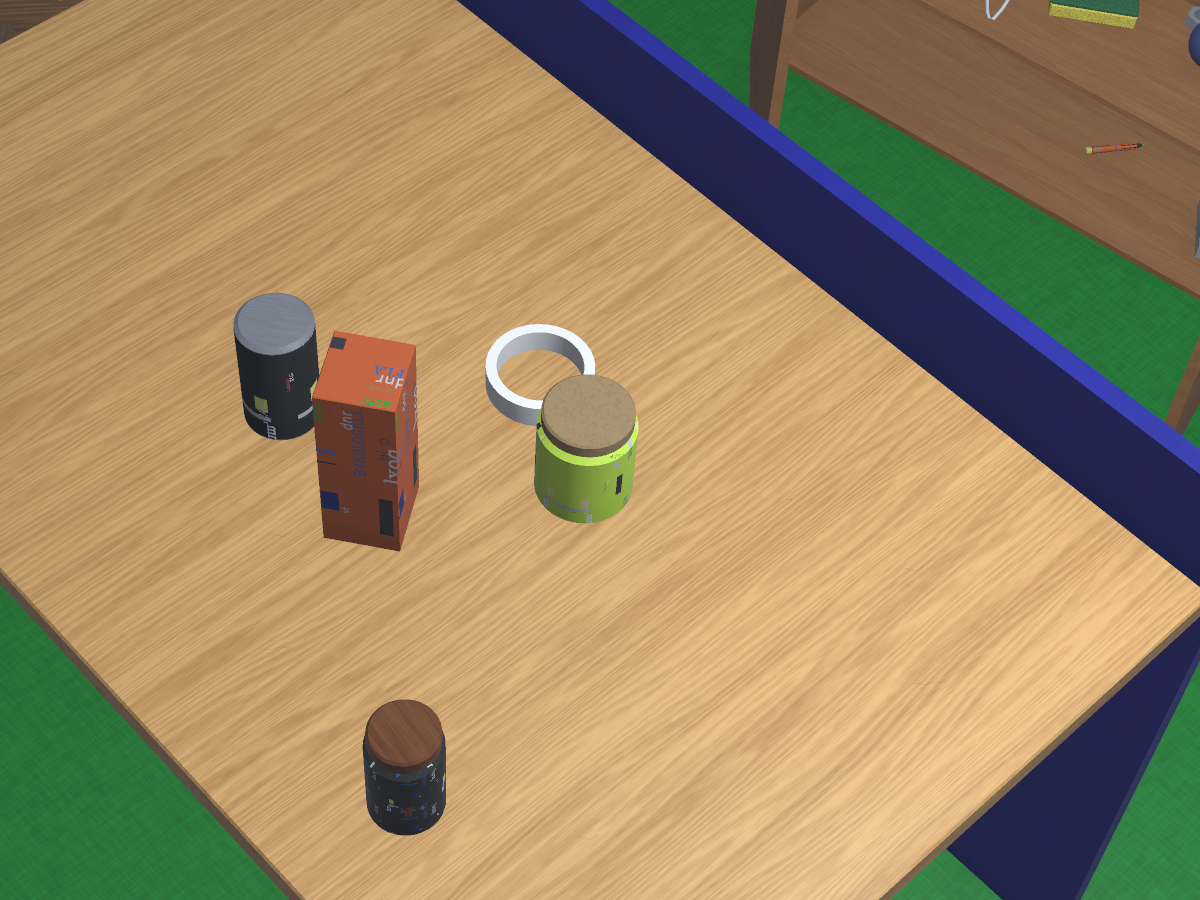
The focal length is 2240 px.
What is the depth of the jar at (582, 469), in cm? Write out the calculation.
Actual span ≈ 12.4 cm
Endpoints: (578, 522), (592, 375)
Span in pixels = √((592 − 578)² + (522 − 375)²) = 148 px
Depth = focal length × actual span ÷ span in pixels = 2240 × 12.4 ÷ 148 = 187.7 cm
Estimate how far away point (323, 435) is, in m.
1.727
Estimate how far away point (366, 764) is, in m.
1.621
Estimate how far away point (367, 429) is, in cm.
171.1
